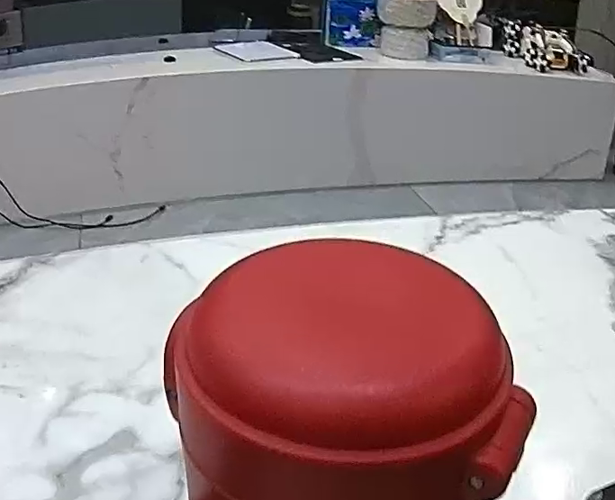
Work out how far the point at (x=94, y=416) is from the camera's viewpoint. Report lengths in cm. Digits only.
32.2

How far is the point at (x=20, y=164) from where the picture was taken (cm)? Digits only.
130.9

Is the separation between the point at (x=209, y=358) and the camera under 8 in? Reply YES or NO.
YES

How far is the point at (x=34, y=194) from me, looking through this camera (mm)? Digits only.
1346

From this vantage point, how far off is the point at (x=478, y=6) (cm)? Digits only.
158.9

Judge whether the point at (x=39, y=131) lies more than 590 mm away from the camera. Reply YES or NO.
YES

